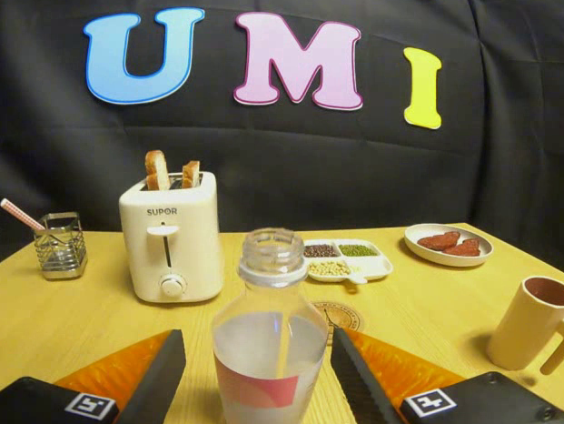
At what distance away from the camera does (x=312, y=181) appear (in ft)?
2.464

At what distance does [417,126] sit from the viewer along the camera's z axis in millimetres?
798

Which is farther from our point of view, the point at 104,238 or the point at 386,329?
the point at 104,238

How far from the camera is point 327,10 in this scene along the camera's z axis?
2.113 feet

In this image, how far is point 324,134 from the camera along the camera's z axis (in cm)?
72.9

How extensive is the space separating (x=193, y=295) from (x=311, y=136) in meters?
0.535

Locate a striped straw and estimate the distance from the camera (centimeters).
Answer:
(23, 216), 30.9 centimeters

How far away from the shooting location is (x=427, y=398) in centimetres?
6.6

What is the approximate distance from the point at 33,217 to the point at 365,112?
95.2 cm

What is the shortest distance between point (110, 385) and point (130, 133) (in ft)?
2.196

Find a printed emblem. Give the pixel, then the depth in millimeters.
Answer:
[344, 318], 327 millimeters

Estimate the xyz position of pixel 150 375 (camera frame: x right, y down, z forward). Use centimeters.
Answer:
(-4.9, 7.3, 9.0)

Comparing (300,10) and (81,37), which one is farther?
(300,10)

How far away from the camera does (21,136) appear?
20.23 inches

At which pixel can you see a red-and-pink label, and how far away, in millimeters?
[261,390], 121 millimeters

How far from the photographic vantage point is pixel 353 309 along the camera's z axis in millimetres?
346

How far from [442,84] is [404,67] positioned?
169mm

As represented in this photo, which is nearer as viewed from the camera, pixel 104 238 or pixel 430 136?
pixel 104 238

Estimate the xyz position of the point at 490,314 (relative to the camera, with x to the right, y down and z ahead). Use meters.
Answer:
(0.284, 0.155, 0.304)

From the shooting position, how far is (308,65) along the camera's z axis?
2.207 ft
